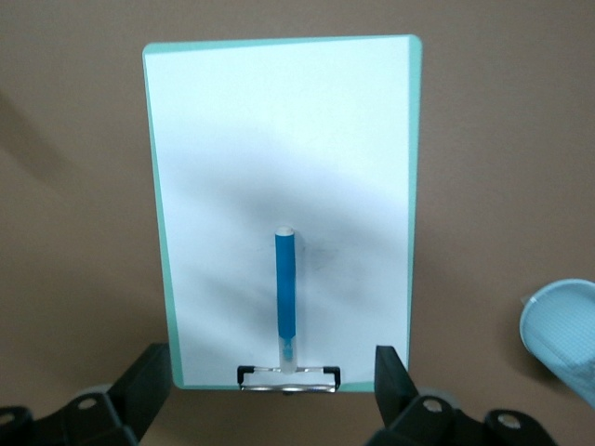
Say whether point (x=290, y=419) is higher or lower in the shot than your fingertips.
Lower
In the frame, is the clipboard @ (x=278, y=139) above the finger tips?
Yes
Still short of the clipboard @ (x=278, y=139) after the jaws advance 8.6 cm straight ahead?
Yes
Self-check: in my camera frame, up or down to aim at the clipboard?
up
